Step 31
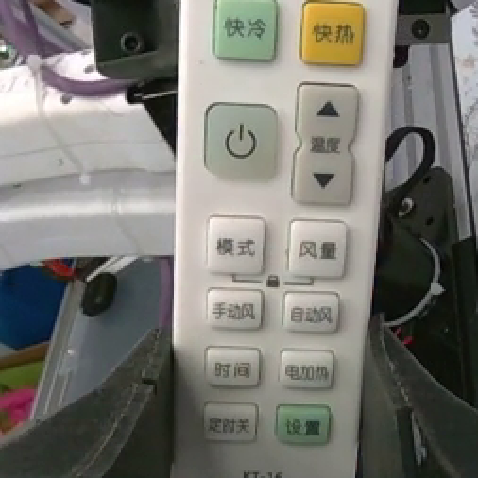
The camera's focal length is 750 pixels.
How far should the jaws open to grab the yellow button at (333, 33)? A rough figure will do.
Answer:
roughly 10 millimeters
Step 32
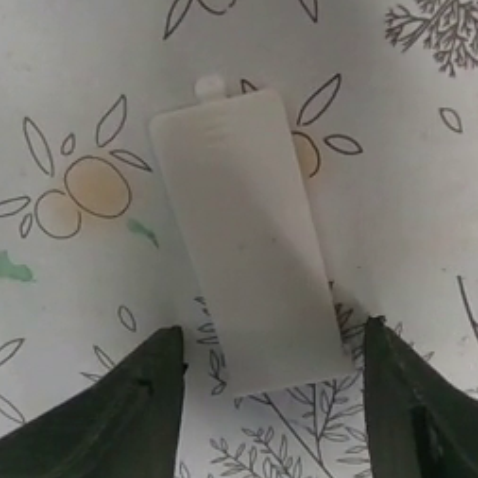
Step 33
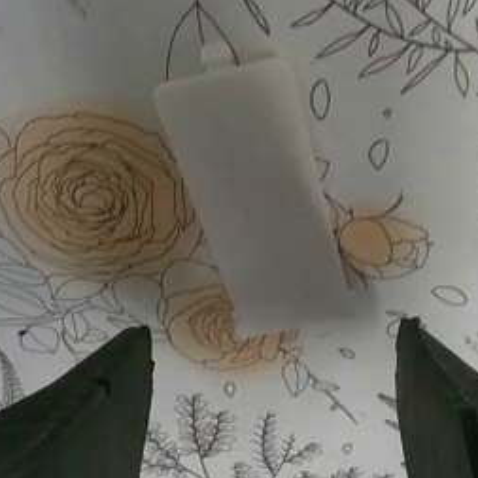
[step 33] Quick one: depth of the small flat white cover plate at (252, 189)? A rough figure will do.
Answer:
140 millimeters or so.
